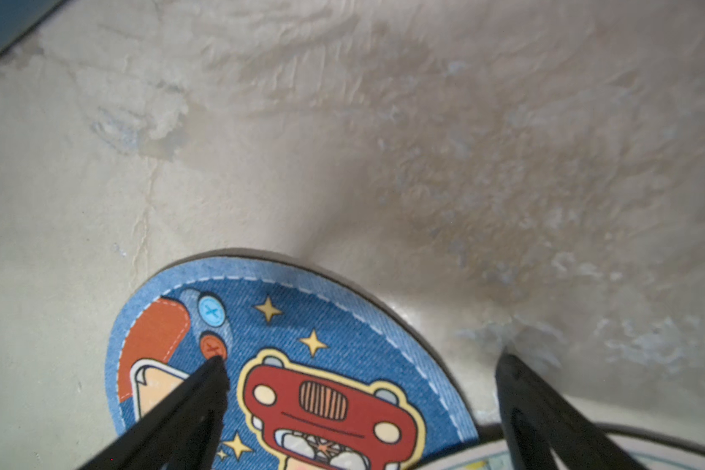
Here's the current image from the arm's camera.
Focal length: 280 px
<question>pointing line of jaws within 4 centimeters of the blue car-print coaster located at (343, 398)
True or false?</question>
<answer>true</answer>
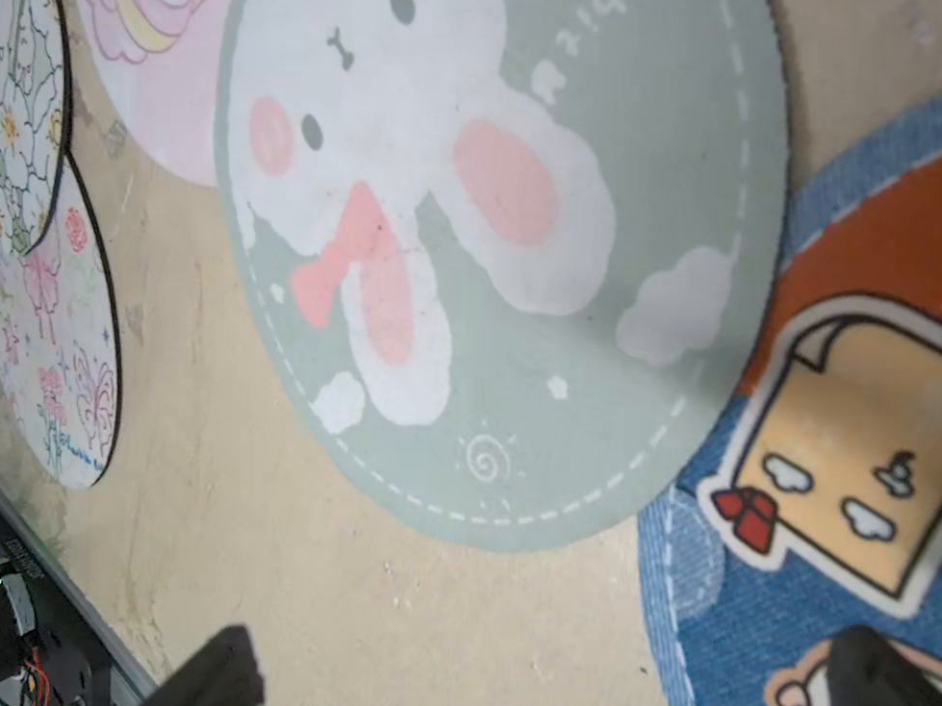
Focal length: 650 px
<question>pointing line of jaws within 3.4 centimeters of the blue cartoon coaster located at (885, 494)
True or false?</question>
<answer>false</answer>
